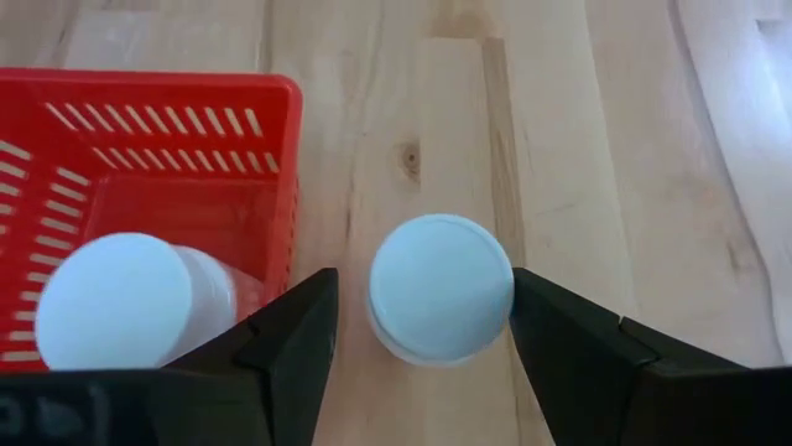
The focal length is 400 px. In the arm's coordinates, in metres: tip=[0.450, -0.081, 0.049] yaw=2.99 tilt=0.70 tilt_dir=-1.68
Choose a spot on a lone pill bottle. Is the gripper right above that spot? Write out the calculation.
Lone pill bottle: pixel (439, 289)
Where the gripper would land: (432, 288)
Error right in the picture ≈ 0.000 m
Error up in the picture ≈ -0.002 m
Picture right, in the arm's axes = (cos(yaw), sin(yaw)) = (cos(2.99), sin(2.99)) = (-0.989, 0.151)
Picture up, in the arm's axes = (-sin(yaw), cos(yaw)) = (-0.151, -0.989)
Move = error right · picture right + error up · picture up = 0.000 · (-0.989, 0.151) + (-0.002) · (-0.151, -0.989) = (0.000, 0.002) m
New position = tip + move = (0.450, -0.081) + (0.000, 0.002) = (0.450, -0.079) m
Length of the move = √(0.000² + 0.002²) = 0.002 m
Lined up (within 0.02 m)? 0.002 < 0.02, so yes
